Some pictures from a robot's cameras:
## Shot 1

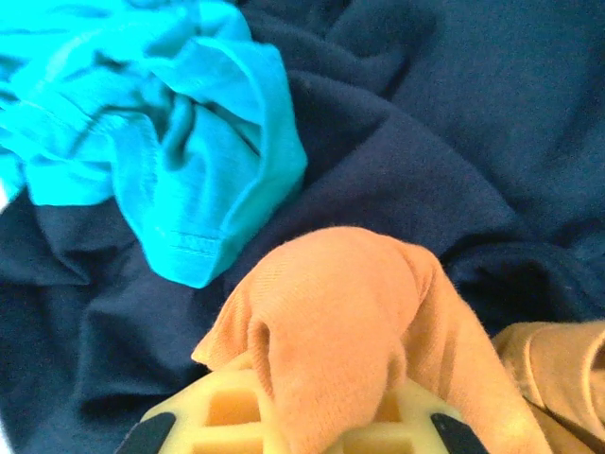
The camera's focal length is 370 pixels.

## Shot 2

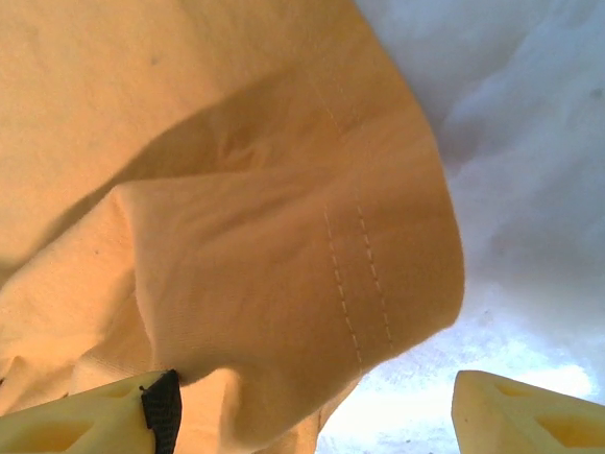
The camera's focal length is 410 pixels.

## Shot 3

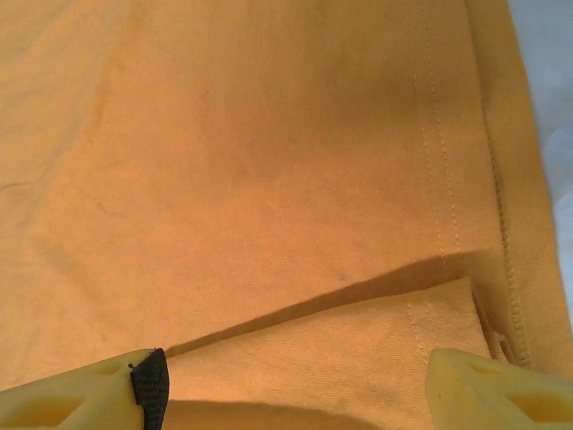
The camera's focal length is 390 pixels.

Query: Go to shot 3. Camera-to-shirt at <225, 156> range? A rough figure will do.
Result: It's 19 cm away.
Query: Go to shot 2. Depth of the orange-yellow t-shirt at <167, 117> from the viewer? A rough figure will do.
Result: I'd say 15 cm.
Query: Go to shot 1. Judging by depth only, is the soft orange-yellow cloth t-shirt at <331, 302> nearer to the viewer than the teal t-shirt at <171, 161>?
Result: yep
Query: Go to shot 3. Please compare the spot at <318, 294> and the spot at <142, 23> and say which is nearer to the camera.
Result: The spot at <318, 294> is closer.
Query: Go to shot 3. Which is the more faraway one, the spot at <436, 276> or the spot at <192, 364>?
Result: I think the spot at <192, 364>.
